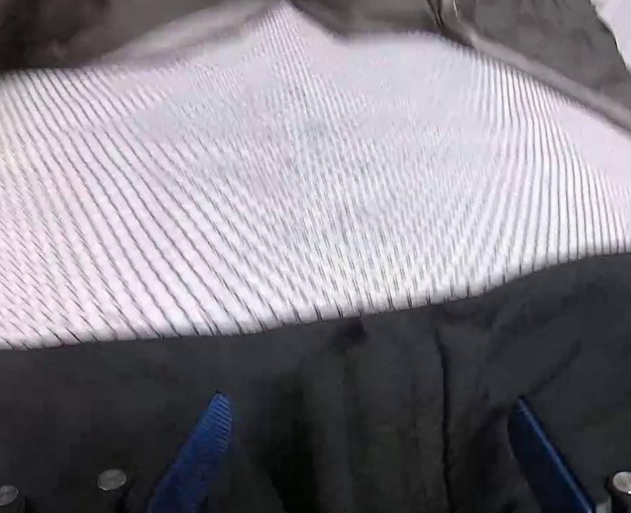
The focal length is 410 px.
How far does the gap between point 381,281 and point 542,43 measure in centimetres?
53.9

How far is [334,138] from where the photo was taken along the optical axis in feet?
1.025

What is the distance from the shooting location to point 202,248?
0.720ft

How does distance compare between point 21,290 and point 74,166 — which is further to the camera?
point 74,166

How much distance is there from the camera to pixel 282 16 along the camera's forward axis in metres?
0.491

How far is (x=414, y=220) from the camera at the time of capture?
0.260 m

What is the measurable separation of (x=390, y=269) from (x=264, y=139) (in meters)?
0.141

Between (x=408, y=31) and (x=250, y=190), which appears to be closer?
(x=250, y=190)

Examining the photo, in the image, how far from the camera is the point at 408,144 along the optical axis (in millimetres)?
324

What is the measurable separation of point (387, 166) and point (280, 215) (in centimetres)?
9.8

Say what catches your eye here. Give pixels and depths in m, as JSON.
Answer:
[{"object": "bed", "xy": [259, 199], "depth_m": 0.252}]

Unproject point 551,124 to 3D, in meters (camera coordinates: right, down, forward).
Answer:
(0.271, -0.163, 0.417)

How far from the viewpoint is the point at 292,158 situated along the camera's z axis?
0.941 ft

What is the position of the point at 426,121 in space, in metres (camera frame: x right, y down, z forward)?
(0.098, -0.125, 0.357)

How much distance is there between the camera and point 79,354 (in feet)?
0.529

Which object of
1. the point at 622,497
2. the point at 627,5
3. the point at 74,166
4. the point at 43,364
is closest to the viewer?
the point at 622,497

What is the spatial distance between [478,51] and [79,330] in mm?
578

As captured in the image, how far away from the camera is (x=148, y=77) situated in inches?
13.65
